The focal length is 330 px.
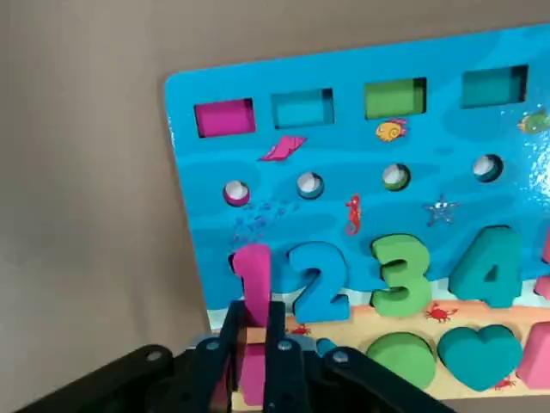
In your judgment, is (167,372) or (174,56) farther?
(174,56)

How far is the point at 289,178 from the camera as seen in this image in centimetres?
14.4

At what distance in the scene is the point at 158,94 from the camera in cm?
14.3

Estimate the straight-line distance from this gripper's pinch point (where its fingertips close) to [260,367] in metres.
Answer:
0.030

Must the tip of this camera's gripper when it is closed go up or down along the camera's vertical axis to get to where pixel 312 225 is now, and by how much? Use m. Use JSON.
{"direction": "up", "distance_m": 0.044}

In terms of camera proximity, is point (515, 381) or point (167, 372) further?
point (515, 381)

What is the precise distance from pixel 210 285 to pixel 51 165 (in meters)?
0.093

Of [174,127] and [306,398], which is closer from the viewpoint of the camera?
[306,398]

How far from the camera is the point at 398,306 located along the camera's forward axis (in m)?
0.157

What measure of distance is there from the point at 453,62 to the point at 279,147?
0.246 feet

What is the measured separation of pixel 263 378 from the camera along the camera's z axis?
16.9cm

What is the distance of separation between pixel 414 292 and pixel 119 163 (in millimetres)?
149

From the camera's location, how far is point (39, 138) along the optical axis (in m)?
0.151

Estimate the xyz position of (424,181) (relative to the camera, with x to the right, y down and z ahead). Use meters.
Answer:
(0.063, -0.013, 0.142)

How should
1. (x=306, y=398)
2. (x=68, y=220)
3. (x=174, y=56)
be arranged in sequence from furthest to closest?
1. (x=68, y=220)
2. (x=174, y=56)
3. (x=306, y=398)

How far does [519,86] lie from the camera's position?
0.133 m

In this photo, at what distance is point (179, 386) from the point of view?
8.2cm

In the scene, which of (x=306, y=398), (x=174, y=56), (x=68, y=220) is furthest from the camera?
(x=68, y=220)

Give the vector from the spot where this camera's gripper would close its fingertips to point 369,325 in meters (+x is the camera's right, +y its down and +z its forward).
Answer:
(0.054, 0.006, 0.009)

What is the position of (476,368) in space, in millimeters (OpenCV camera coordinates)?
(100, 79, 165)

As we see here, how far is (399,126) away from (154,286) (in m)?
0.139

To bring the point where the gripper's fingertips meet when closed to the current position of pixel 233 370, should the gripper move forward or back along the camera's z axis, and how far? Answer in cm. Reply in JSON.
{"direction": "back", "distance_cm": 3.7}

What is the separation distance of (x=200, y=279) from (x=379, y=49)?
126 mm

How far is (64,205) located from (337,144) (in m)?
0.132

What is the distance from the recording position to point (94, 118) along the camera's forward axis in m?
0.147

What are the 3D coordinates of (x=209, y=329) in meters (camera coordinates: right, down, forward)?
(-0.036, 0.063, 0.177)

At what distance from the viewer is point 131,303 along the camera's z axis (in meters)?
0.174
